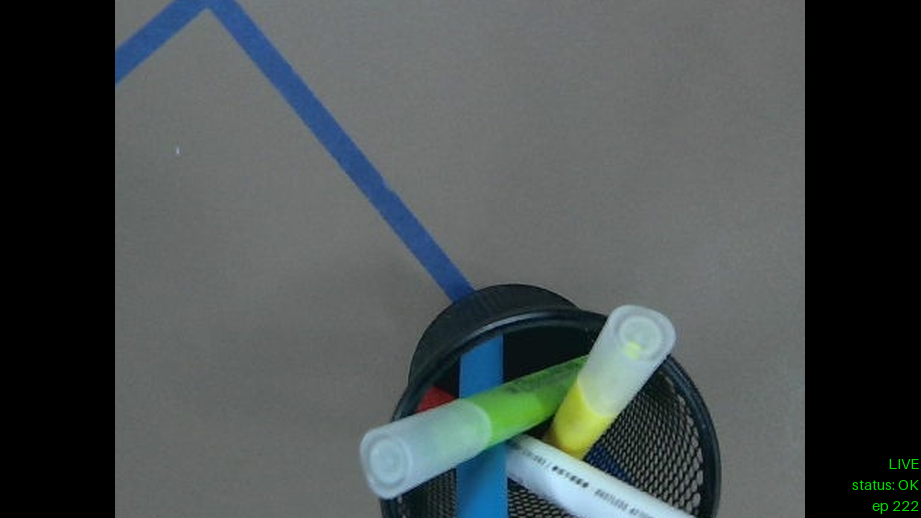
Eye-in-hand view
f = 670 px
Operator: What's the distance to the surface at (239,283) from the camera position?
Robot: 26.7 cm
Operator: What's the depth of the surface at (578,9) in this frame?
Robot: 26.7 cm
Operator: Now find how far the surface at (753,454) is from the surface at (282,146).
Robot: 23.0 cm
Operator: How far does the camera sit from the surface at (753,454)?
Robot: 28.0 cm
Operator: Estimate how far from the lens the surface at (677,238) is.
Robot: 27.4 cm
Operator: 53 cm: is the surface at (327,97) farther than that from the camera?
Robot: No
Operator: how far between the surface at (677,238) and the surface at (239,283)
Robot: 17.7 cm
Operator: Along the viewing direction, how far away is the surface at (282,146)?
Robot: 26.5 cm
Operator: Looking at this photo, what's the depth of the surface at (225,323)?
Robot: 26.8 cm
